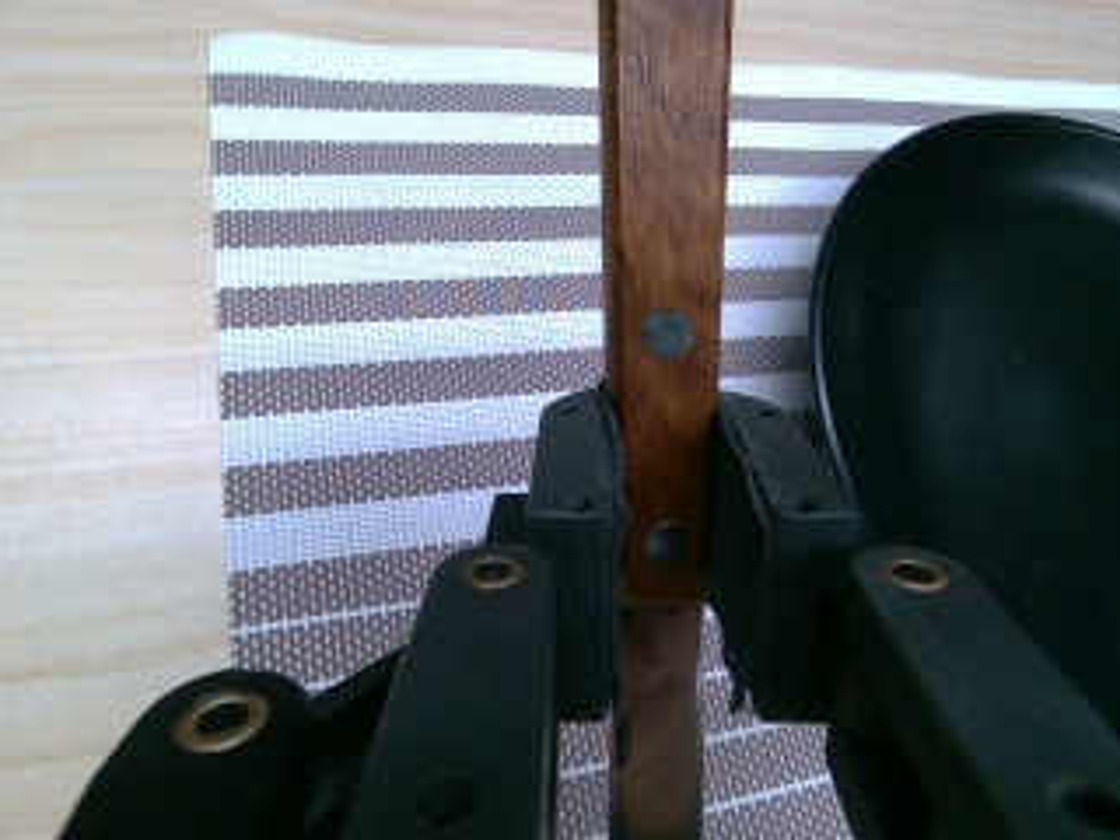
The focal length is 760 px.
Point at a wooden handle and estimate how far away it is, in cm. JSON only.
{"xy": [663, 40], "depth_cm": 8.6}
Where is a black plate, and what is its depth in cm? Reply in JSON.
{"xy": [1076, 316], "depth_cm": 22.5}
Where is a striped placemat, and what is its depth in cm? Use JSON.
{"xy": [404, 155], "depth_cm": 20.5}
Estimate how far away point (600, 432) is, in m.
0.09
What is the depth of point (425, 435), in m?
0.17
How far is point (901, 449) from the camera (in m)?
0.19
